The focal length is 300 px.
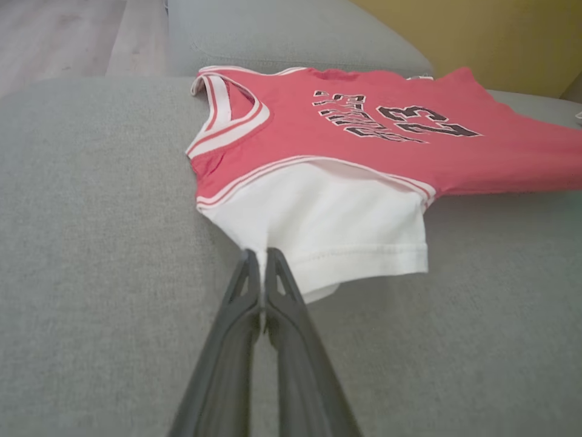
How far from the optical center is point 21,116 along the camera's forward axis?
26.2 centimetres

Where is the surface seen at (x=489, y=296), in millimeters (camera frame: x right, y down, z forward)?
(136, 54, 213)

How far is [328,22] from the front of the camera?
66.9 centimetres

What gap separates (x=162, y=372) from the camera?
14.0 centimetres

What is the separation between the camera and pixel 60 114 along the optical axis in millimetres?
269

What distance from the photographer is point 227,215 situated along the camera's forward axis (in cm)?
16.0

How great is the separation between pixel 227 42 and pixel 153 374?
1.870 feet

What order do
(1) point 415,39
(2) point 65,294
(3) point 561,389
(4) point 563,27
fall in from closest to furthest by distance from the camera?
(2) point 65,294 → (3) point 561,389 → (4) point 563,27 → (1) point 415,39

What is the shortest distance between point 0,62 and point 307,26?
1.237m

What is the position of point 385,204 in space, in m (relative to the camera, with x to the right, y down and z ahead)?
(0.055, -0.008, 0.181)

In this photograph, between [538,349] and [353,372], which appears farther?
[538,349]

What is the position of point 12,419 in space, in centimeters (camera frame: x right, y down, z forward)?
(-12.6, 9.2, 11.3)

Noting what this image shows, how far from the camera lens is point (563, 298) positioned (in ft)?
0.746

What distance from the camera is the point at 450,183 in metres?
0.239

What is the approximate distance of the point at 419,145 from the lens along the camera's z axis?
28.5cm

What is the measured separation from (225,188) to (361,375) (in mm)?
136

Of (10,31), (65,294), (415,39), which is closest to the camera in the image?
(65,294)

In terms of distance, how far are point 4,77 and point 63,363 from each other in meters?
1.354

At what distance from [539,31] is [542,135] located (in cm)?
42.1

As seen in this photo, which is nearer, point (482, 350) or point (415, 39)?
point (482, 350)

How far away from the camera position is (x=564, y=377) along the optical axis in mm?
193

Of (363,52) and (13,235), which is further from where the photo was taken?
(363,52)

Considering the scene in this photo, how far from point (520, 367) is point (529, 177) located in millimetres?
155
